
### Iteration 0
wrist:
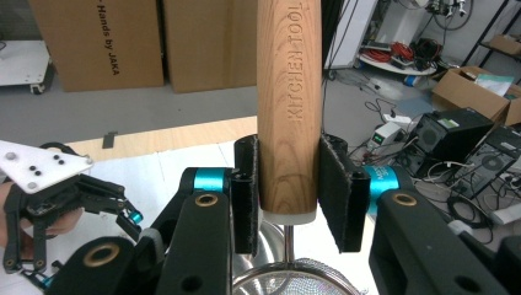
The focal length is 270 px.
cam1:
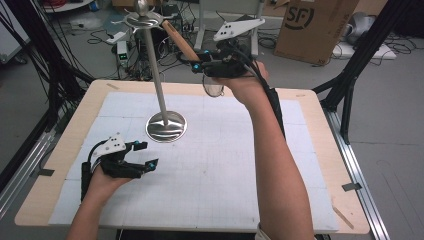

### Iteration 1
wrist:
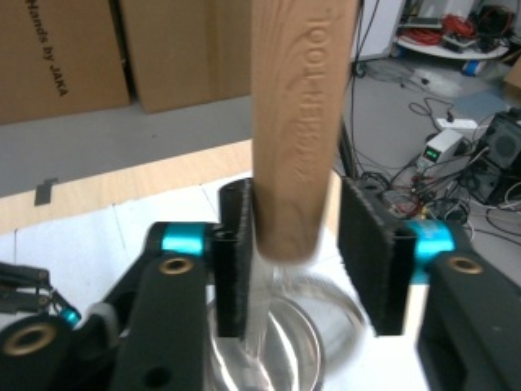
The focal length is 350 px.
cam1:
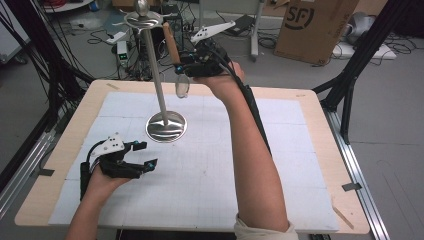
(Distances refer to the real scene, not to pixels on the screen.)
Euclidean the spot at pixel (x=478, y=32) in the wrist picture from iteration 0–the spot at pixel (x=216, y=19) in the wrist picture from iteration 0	2.5m
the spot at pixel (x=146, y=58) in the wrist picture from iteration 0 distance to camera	1.8m
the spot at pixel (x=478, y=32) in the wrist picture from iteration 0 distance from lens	2.5m
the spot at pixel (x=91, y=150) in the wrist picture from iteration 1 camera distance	1.6m
